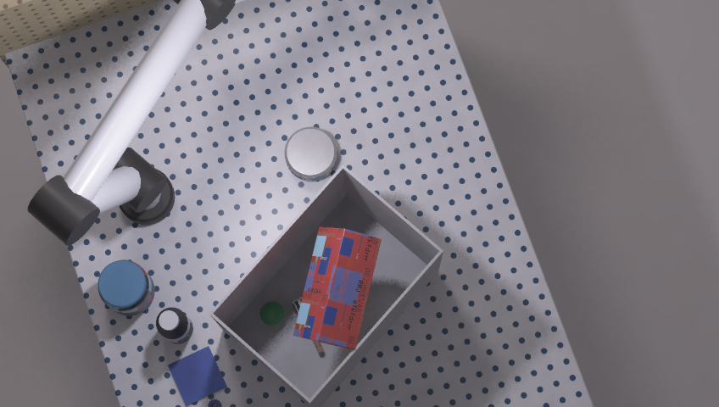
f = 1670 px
distance between the tile at (197,376) and the can at (310,153) - 0.4 m
the box at (337,287) depth value - 2.5 m
the can at (310,153) camera range - 2.7 m
sensor-to-spot at (173,187) distance - 2.7 m
measured depth of the jar at (125,287) - 2.6 m
the tile at (197,376) depth from viewpoint - 2.7 m
the spot at (41,238) distance from viewpoint - 3.4 m
3D dist the jar at (125,287) to the spot at (173,187) - 0.2 m
